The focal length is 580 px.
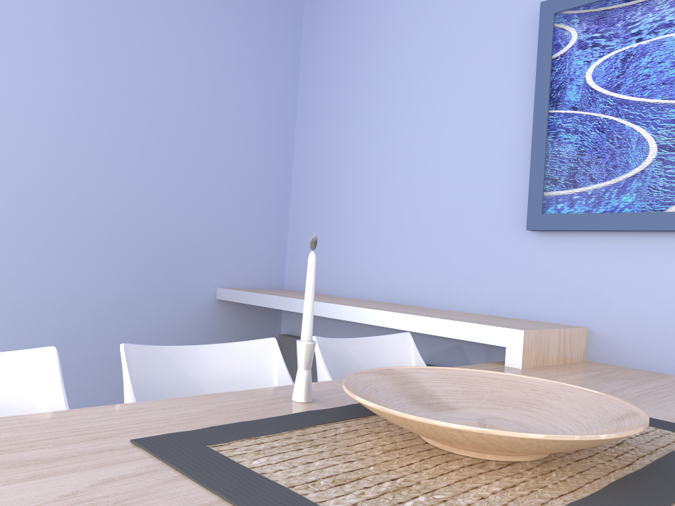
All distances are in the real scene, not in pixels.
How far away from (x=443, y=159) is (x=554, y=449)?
79.7 inches

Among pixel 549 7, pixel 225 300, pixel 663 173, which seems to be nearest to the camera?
pixel 663 173

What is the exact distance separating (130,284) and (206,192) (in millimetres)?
631

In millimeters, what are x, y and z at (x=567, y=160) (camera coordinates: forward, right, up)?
(2181, 857, 346)

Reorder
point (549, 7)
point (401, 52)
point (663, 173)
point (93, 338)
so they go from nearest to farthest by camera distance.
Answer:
point (663, 173)
point (549, 7)
point (93, 338)
point (401, 52)

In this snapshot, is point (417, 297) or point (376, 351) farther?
point (417, 297)

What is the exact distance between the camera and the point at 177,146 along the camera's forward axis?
9.81 feet

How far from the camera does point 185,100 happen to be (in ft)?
9.89

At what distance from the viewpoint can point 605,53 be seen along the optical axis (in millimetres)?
2103

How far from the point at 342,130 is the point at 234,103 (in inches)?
24.2

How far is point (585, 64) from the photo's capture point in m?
2.15

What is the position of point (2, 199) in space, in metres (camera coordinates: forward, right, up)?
(2.46, -1.41, 0.23)

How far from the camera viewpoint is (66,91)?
2619 mm

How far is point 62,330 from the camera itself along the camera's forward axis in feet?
8.66

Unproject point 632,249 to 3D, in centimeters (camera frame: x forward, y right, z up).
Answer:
(206, 104, 1)

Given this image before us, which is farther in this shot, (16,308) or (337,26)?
(337,26)

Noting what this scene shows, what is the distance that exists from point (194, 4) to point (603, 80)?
80.6 inches

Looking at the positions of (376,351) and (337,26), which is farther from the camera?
(337,26)

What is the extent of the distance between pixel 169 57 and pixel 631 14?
2088 millimetres

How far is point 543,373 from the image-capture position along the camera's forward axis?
5.83ft

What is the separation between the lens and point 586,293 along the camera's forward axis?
217 cm

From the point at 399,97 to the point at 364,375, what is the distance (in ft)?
6.82

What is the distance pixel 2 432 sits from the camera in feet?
2.86
